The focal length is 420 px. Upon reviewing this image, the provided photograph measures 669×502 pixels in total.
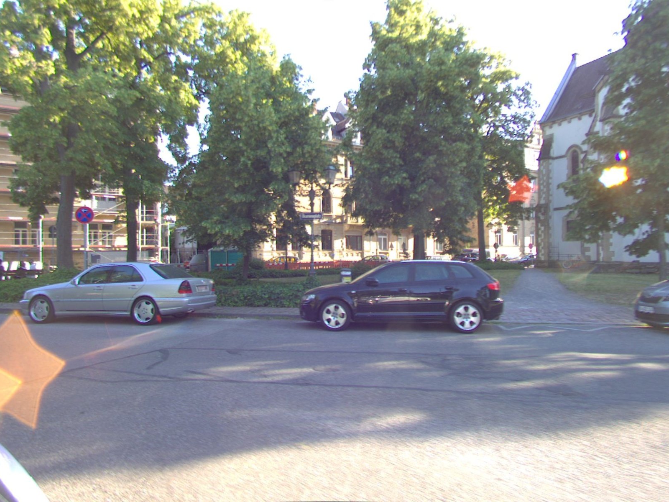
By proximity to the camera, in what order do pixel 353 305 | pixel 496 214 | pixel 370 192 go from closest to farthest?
pixel 353 305 → pixel 370 192 → pixel 496 214

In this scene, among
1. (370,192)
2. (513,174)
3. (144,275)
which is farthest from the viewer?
(513,174)

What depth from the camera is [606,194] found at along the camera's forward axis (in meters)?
11.9

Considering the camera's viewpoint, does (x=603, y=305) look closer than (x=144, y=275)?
No

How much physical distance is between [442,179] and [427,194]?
2.94 feet

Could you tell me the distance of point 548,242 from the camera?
115 feet

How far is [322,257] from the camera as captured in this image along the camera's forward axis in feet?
148

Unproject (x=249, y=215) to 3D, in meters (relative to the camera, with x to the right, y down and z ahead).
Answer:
(-2.56, -1.05, 12.63)

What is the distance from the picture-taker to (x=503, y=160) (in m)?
32.7

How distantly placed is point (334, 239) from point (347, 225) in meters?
2.05

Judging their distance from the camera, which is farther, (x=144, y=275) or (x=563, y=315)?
(x=563, y=315)

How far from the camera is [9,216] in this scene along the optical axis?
31.9 m

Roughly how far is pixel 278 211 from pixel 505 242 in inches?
2099

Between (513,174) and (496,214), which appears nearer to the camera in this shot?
(513,174)

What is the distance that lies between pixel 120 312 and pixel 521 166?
3002cm

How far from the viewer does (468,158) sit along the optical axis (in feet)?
60.5

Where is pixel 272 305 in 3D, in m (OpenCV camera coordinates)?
(-1.75, 1.48, 11.78)

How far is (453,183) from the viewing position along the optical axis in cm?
1550

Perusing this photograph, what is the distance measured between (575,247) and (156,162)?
31768mm

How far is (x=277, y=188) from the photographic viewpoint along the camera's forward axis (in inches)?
471

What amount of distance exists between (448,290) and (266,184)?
6.82m

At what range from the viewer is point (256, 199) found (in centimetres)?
1230

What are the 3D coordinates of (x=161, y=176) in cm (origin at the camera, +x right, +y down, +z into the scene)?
(-733, -308, 1764)
